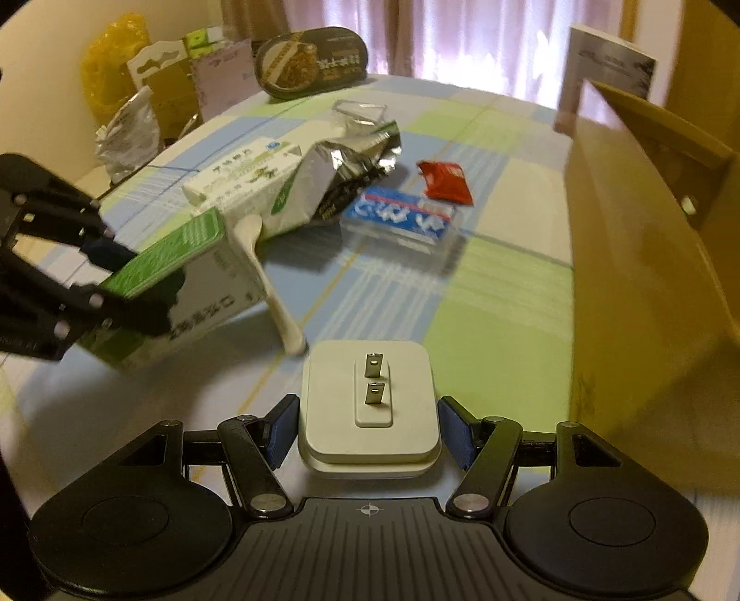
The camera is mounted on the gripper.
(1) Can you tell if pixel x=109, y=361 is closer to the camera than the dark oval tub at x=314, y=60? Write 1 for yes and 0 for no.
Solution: 1
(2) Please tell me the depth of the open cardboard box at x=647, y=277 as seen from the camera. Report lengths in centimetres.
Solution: Roughly 11.3 cm.
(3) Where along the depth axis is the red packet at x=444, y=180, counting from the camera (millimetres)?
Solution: Somewhere near 298 mm.
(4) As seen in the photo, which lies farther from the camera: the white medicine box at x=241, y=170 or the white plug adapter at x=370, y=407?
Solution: The white medicine box is farther.
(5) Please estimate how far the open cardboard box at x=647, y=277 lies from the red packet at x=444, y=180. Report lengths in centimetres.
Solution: About 22.1 cm apart.
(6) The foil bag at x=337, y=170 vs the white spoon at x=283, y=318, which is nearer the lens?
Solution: The white spoon is closer.
